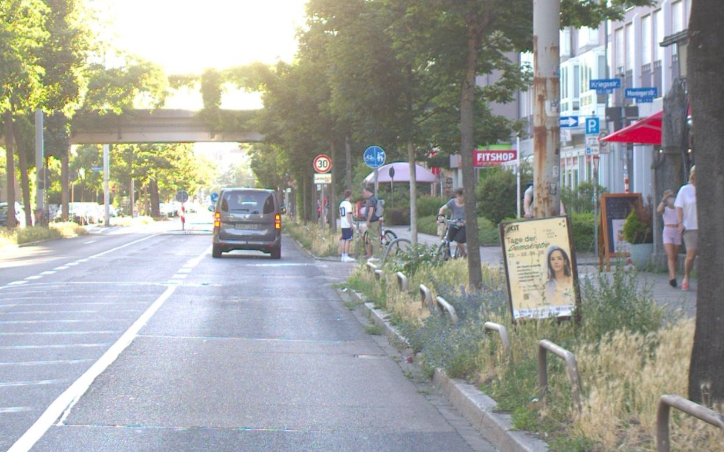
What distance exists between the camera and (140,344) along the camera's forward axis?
71.1 ft

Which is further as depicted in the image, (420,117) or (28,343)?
(420,117)

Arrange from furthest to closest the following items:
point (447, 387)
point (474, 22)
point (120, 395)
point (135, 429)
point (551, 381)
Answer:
point (474, 22)
point (447, 387)
point (120, 395)
point (551, 381)
point (135, 429)

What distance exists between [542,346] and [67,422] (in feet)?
14.6

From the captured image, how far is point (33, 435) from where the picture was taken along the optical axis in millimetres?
13352

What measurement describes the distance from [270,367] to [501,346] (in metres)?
3.23

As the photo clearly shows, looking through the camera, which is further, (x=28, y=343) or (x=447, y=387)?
(x=28, y=343)

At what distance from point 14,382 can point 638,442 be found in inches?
290

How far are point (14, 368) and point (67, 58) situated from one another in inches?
2120

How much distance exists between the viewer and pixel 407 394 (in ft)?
54.9

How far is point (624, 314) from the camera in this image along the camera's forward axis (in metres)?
16.3

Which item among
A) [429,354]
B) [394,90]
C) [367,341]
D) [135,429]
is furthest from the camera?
[394,90]

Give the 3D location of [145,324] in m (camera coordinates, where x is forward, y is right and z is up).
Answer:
(24.81, -2.67, -1.21)

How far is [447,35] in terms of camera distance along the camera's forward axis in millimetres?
25281

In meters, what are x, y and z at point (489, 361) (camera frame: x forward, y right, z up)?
(16.68, 1.05, -1.11)

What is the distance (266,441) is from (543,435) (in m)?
1.90

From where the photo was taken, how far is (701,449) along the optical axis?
33.9 feet

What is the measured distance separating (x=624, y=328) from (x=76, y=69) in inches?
2252

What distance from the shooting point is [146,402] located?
51.1 feet

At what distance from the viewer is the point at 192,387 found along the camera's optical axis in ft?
55.2

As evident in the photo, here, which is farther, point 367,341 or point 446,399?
point 367,341

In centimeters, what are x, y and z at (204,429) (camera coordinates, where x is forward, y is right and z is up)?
(1384, -109, -139)

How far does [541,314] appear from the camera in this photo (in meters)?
17.4
